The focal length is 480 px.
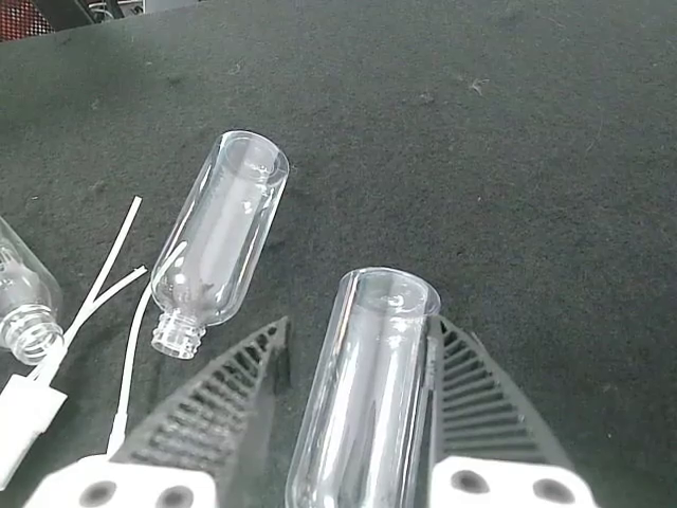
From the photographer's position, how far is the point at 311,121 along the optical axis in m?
0.278

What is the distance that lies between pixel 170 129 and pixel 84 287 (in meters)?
0.109

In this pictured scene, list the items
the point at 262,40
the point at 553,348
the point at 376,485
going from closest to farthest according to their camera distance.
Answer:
the point at 376,485
the point at 553,348
the point at 262,40

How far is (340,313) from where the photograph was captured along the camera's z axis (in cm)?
18.2

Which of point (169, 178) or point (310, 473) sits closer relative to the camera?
point (310, 473)

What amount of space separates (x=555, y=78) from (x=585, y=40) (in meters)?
0.038

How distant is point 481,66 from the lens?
282mm

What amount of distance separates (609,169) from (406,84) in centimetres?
11.9

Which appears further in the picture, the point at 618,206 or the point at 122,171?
the point at 122,171

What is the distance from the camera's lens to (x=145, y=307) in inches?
8.90

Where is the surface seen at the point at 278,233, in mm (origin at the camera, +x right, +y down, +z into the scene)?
(-27, -7, 238)

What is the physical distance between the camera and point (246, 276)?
0.215 metres

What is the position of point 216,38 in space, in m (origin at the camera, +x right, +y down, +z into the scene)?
(-0.082, -0.147, 0.339)

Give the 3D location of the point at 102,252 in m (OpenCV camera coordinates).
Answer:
(-0.119, 0.002, 0.249)

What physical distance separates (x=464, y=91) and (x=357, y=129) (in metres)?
0.065

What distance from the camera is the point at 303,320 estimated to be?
210 mm

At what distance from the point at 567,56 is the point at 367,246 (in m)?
0.168

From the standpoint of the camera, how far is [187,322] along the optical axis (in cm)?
19.5

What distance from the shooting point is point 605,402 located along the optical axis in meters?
0.176

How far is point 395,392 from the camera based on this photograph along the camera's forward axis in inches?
6.23

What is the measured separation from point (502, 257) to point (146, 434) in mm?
169

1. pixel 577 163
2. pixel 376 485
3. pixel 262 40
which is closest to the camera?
pixel 376 485

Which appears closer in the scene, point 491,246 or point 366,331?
point 366,331
